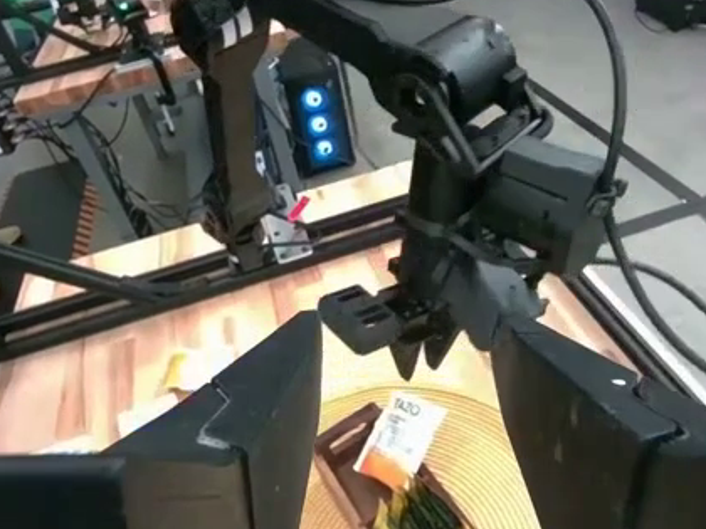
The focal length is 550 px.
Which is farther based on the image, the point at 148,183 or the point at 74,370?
the point at 148,183

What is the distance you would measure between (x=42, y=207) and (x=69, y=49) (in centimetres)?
109.4

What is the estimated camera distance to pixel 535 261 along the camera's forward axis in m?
0.34

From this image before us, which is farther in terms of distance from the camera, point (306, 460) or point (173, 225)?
point (173, 225)

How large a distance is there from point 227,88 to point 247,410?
0.49m

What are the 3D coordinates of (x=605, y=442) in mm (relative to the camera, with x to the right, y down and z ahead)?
(31, 22, 66)

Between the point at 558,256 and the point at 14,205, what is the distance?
2.85m

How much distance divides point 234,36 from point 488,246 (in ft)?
0.93

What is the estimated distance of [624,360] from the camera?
576mm

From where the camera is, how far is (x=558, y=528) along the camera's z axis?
0.08 m

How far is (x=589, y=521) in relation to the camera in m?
0.07

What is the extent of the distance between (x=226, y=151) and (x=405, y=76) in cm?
31.2

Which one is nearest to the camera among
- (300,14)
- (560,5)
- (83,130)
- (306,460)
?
(306,460)

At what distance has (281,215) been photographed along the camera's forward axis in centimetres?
78.9

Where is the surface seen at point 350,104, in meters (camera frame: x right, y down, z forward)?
(-0.012, -0.837, 2.834)

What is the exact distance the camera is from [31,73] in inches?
61.99

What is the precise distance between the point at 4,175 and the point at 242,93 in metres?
2.87

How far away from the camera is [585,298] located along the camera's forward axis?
25.17 inches

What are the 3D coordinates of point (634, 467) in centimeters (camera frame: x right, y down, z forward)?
(3.1, 2.3, 6.1)

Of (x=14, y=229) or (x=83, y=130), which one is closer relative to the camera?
(x=83, y=130)

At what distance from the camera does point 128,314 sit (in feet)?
2.45

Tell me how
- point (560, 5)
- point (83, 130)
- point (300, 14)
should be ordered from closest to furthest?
point (300, 14)
point (83, 130)
point (560, 5)

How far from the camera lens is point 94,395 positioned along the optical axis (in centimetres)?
66.9
